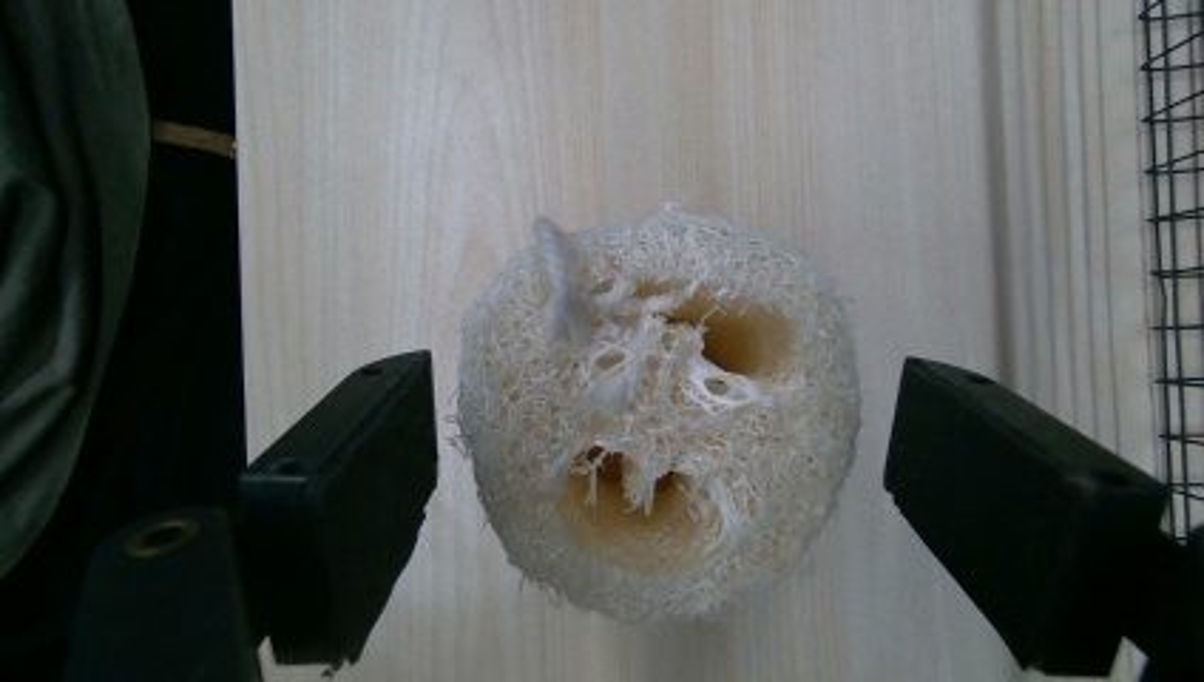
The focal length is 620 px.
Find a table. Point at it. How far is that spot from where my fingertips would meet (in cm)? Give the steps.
Where the fingertips would meet: pixel (649, 376), depth ≈ 11.2 cm
Table: pixel (427, 140), depth ≈ 17.3 cm
Ahead = object depth - fingertip depth = 17.3 - 11.2 = 6.1 cm
Right of the fingertips ≈ -5.8 cm
Down from the fingertips ≈ -6.3 cm
Straight-line distance = √(ahead² + right² + down²) = √(6.1² + (-5.8)² + (-6.3)²) = 10.5 cm
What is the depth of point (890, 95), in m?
0.164
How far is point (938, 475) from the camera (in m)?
0.086
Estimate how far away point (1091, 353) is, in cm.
15.9
